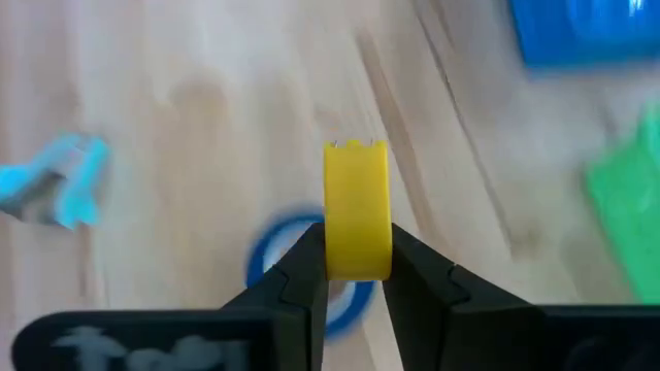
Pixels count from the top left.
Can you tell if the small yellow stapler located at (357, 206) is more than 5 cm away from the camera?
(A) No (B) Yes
(B) Yes
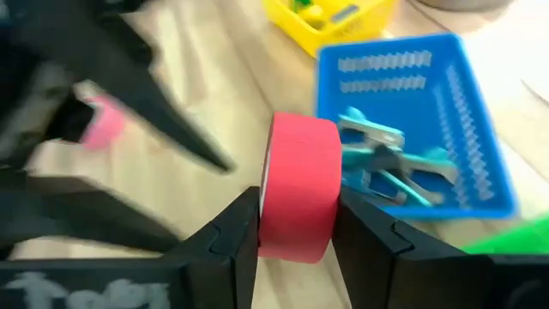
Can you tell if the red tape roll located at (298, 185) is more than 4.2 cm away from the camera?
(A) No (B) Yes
(B) Yes
